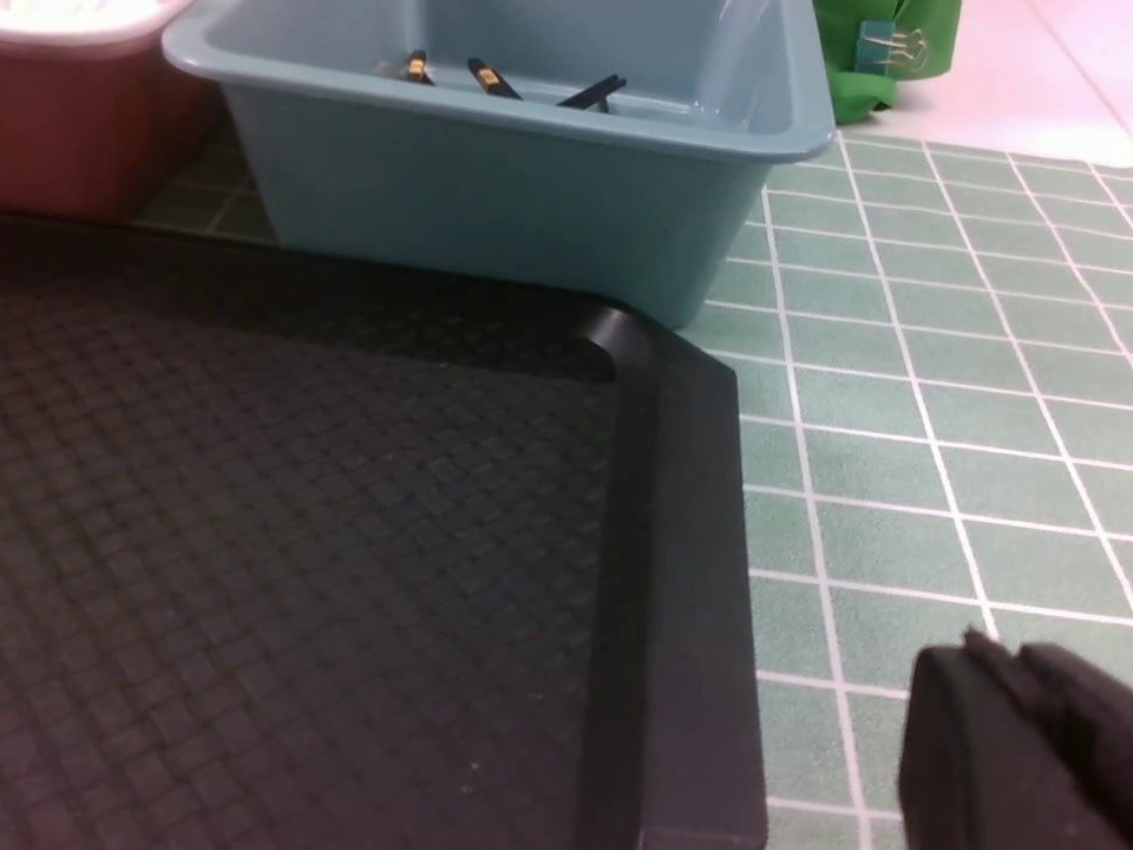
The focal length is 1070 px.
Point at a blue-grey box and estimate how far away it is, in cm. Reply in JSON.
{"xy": [536, 201], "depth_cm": 38.2}
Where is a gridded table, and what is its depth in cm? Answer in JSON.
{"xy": [1065, 413], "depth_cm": 41.7}
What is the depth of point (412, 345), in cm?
39.4
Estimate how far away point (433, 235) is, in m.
0.402
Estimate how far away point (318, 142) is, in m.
0.372
